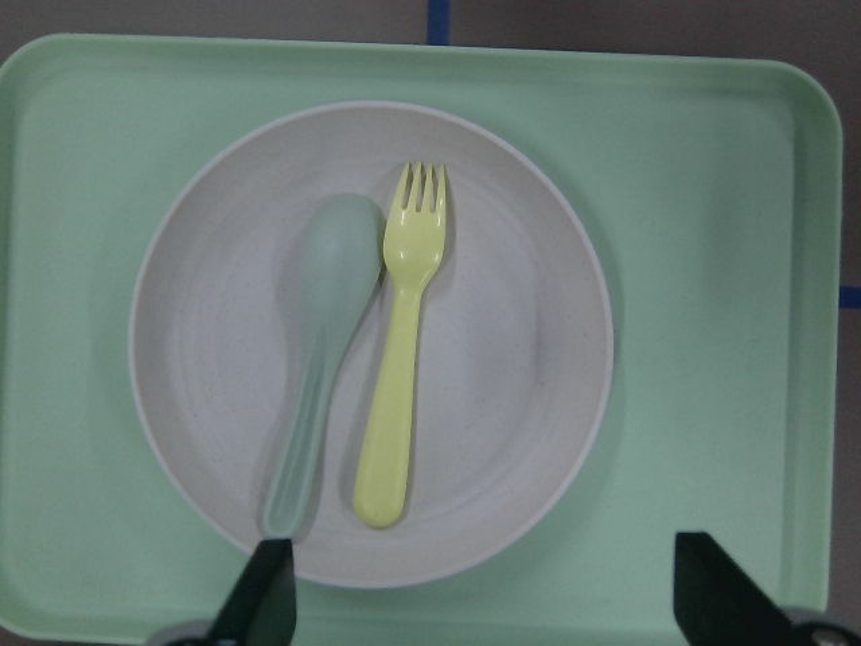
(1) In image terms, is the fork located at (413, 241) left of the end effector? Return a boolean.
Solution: true
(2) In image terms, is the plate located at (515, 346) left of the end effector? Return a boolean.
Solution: false
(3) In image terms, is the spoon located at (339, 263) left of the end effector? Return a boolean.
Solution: true
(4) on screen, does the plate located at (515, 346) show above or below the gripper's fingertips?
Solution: above
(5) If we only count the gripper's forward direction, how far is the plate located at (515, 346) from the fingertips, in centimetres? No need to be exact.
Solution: 12
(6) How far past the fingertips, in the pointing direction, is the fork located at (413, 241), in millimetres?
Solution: 120
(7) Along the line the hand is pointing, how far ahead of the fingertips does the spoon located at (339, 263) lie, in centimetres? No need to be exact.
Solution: 11
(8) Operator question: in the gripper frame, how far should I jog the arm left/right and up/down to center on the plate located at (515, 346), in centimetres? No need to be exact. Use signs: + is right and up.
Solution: [2, 4]
